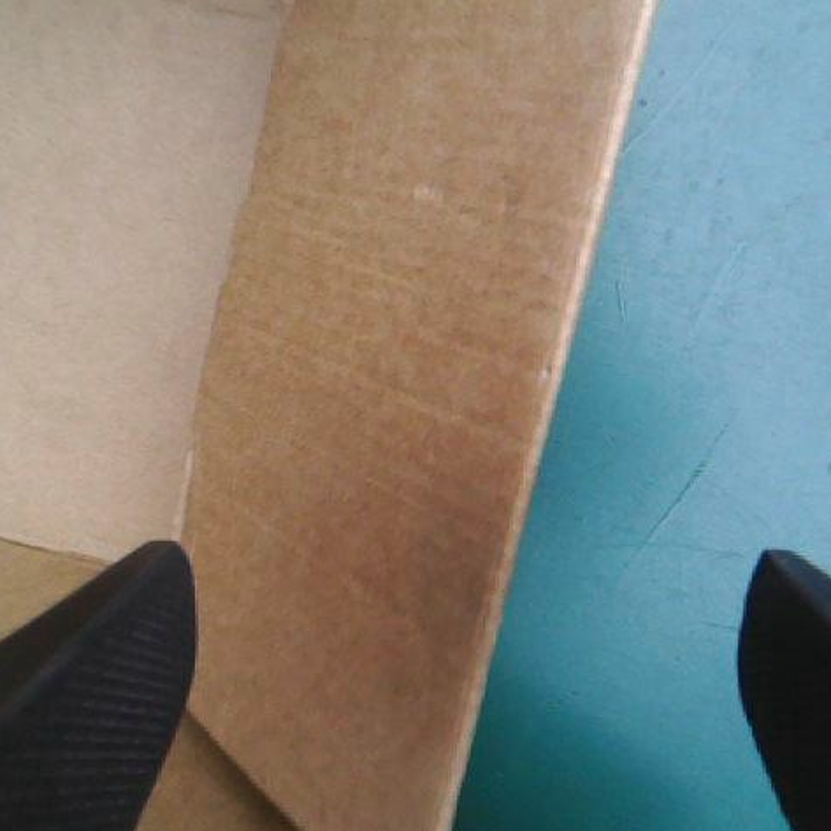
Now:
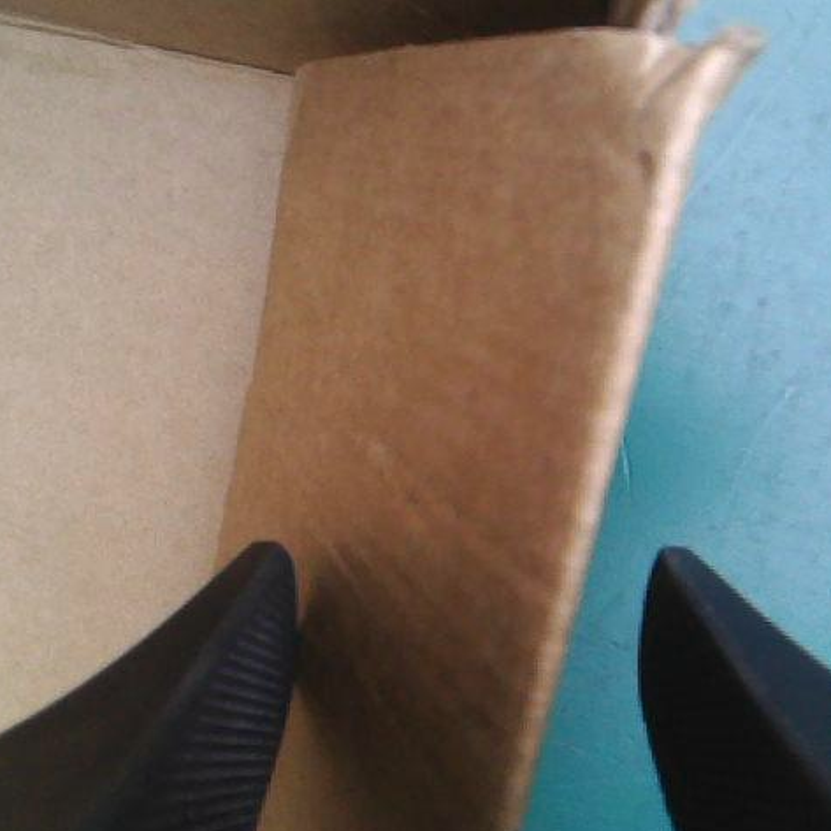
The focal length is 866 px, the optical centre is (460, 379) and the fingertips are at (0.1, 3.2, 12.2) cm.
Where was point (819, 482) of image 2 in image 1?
[763, 312]
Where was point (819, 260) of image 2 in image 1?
[760, 151]
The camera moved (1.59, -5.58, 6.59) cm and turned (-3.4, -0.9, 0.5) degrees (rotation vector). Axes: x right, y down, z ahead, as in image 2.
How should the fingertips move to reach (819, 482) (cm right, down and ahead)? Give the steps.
Same point in image 1: (763, 312)
Lens distortion: small
Corrected for the turn = (763, 312) rotated by (3.4, 0.9, -0.5) degrees = (780, 257)
Parallax in y = 257 - 482 = -225 px
Pixels from centre = 257 - 379 = -122 px
Depth = (focal length * move down - pixels from centre * move ahead) / parallax = (866 * (-5.58) - (-122) * 6.59) / (-225) = (-4832.28 - (-803.98)) / (-225) = -4028.3 / (-225) = 17.9 cm
Right of the camera = (x - centre x) * depth / focal length = (819 - 460) * 17.9 / 866 = 7.4 cm
Down from the camera = (y - centre y) * depth / focal length = (482 - 379) * 17.9 / 866 = 2.1 cm
Offset = (right, down, depth) - fingertips = (7.4, 2.1, 17.9) - (0.1, 3.2, 12.2) = (7.3, -1.1, 5.7) cm
Between the fingers? no
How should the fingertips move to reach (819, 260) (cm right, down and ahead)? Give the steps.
Same point in image 1: (760, 151)
Lens distortion: small
Corrected for the turn = (760, 151) rotated by (3.4, 0.9, -0.5) degrees = (779, 91)
Parallax in y = 91 - 260 = -169 px
Pixels from centre = 91 - 379 = -288 px
Depth = (focal length * move down - pixels from centre * move ahead) / parallax = (866 * (-5.58) - (-288) * 6.59) / (-169) = (-4832.28 - (-1897.92)) / (-169) = -2934.36 / (-169) = 17.4 cm
Right of the camera = (x - centre x) * depth / focal length = (819 - 460) * 17.4 / 866 = 7.2 cm
Down from the camera = (y - centre y) * depth / focal length = (260 - 379) * 17.4 / 866 = -2.4 cm
Offset = (right, down, depth) - fingertips = (7.2, -2.4, 17.4) - (0.1, 3.2, 12.2) = (7.1, -5.6, 5.2) cm
Between the fingers? no
